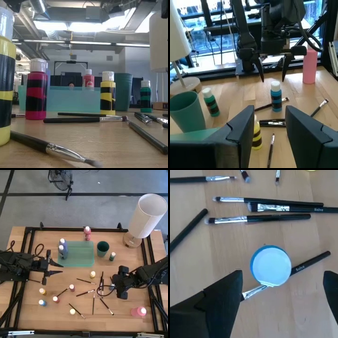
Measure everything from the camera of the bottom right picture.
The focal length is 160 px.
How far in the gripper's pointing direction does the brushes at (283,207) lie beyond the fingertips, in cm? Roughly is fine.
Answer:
~12 cm
